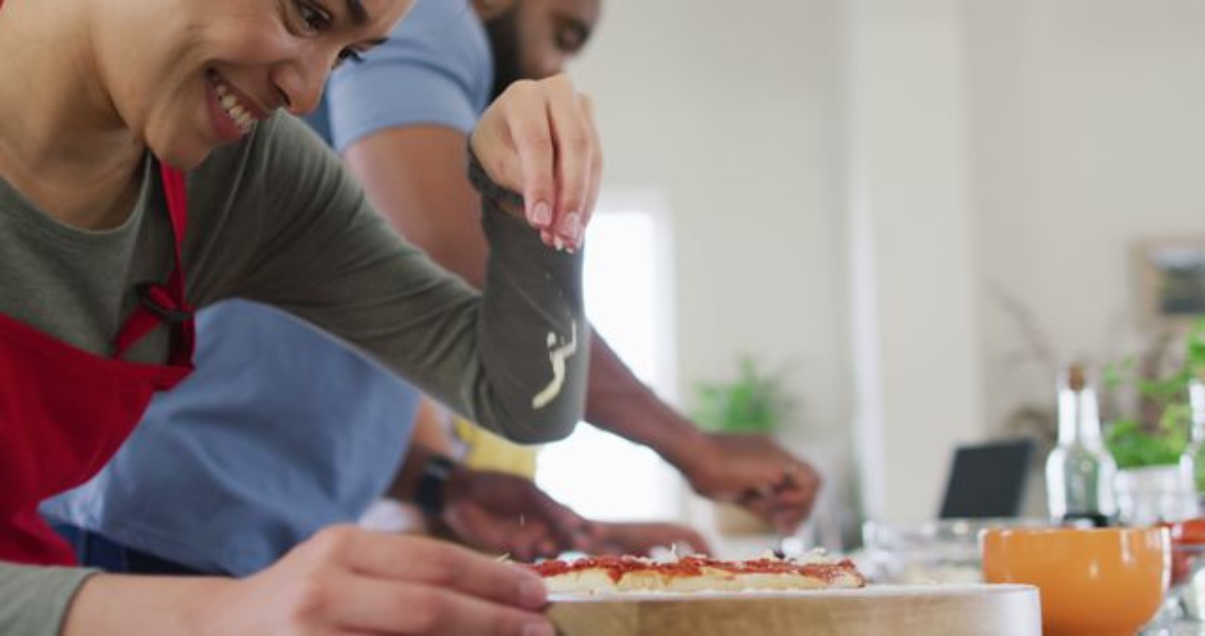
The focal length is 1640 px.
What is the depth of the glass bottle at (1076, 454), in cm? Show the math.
Opposite edges: (1080, 363), (1076, 521)
Real size ~ 15.5 cm
Size in the image = sqrt((1080 - 1076)**2 + (521 - 363)**2) = 158 px
Distance = focal length * real size / size in the image = 1640 * 15.5 / 158 = 160.9 cm
